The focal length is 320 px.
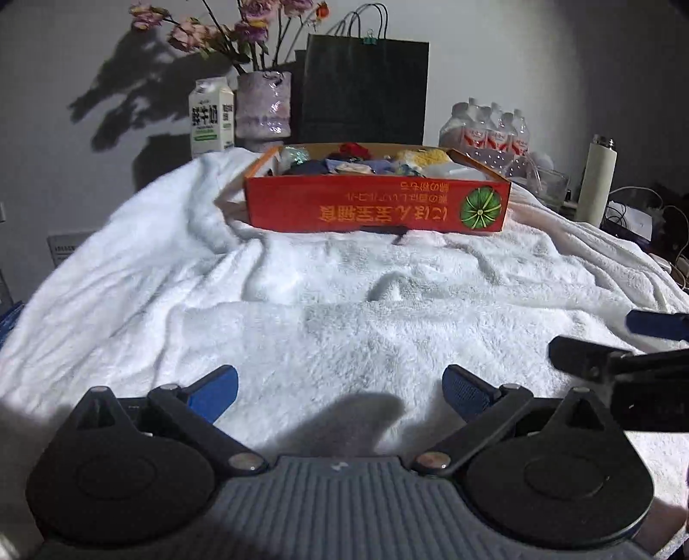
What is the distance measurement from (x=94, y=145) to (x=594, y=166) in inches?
49.91

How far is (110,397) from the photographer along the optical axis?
0.075m

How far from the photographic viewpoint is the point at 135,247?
1.051ft

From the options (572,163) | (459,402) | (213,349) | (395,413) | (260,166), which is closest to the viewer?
(459,402)

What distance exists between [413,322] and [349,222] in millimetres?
185

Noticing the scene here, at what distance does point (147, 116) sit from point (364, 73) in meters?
0.575

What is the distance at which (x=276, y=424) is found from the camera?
16.2cm

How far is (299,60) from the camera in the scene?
0.602 m

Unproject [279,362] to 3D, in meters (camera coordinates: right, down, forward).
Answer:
(-0.040, 0.047, 0.201)

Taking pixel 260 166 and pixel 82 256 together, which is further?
pixel 260 166

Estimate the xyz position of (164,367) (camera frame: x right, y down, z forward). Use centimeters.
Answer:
(-11.2, 4.9, 17.7)

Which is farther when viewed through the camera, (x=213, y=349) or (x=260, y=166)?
(x=260, y=166)

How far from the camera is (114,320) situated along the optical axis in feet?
0.707

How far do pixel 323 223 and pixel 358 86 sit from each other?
0.379 metres

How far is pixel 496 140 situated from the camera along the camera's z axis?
2.123 feet

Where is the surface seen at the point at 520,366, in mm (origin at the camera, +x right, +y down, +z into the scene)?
(124, 54, 194)

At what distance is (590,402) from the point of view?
0.070 metres

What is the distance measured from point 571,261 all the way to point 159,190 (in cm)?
54.7

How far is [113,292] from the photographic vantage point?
0.244 m

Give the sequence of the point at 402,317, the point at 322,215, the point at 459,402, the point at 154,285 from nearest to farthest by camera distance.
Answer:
1. the point at 459,402
2. the point at 402,317
3. the point at 154,285
4. the point at 322,215

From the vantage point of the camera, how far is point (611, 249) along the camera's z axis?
31.5cm

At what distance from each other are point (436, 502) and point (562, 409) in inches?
2.04

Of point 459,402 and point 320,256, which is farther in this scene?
point 320,256
